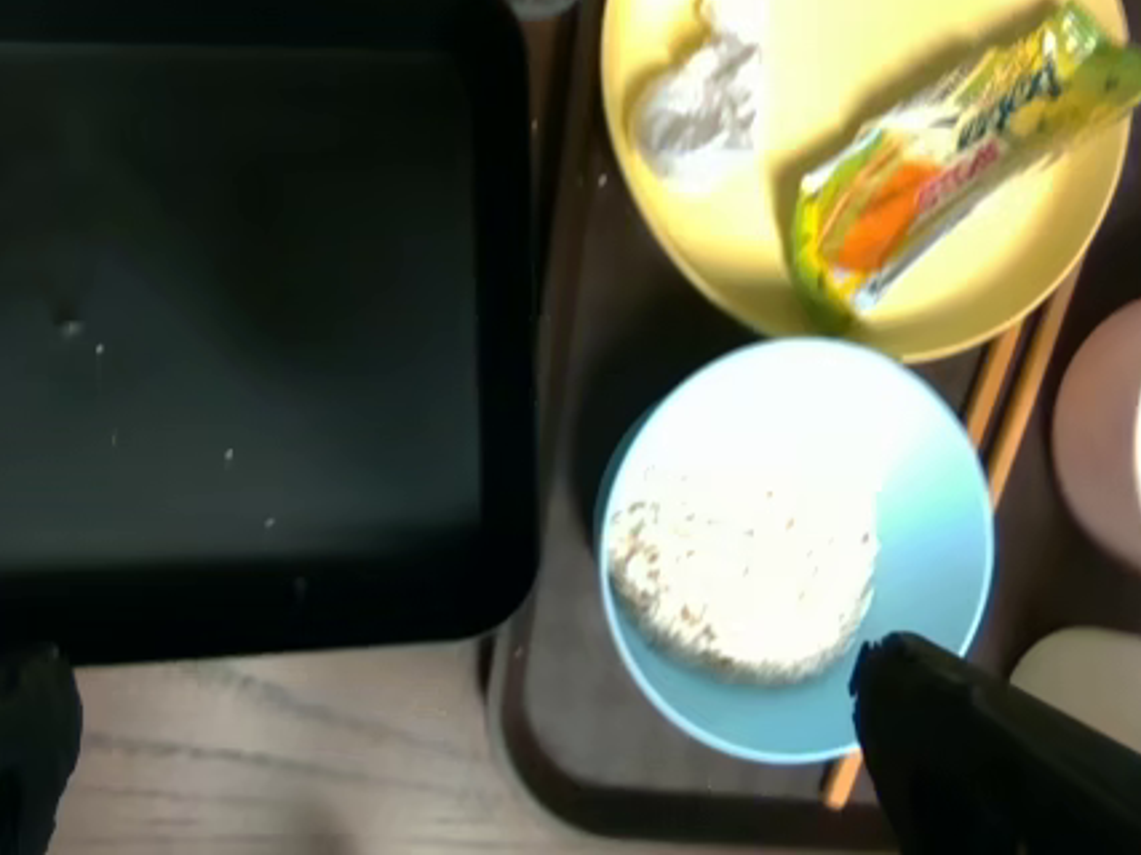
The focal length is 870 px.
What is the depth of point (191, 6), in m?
0.246
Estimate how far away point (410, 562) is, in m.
0.274
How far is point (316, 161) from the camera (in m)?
0.270
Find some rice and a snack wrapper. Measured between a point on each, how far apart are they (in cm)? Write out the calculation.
Rice: at (741, 549), depth: about 29.0 cm
Snack wrapper: at (1056, 81), depth: about 28.9 cm
Offset in the image plane: about 19.0 cm
Depth offset = 29.0 - 28.9 = 0.1 cm
Distance = sqrt(offset in the image plane^2 + depth offset^2) = sqrt(19.0^2 + 0.1^2) = 19.0 cm
